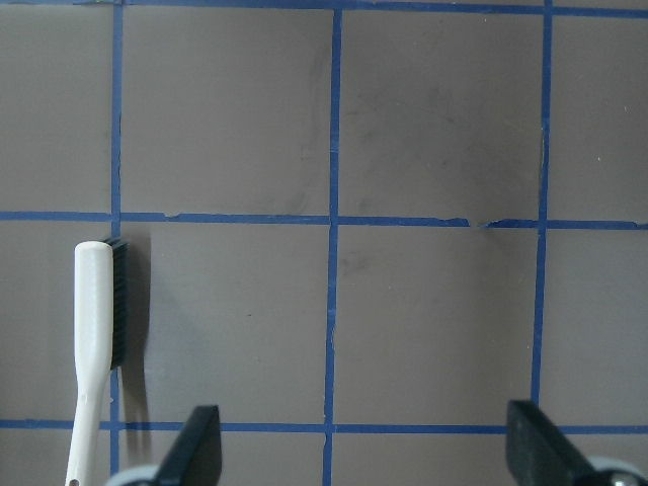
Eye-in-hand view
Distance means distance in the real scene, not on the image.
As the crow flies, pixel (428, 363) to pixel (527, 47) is three hundred seventy-one millimetres.
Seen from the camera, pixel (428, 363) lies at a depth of five hundred thirty-three millimetres.
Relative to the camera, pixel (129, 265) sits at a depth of five hundred twenty-three millimetres.
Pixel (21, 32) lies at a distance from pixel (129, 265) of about two hundred seventy-nine millimetres.
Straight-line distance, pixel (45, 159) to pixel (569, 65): five hundred ninety-one millimetres.
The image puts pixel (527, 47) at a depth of five hundred seventeen millimetres.
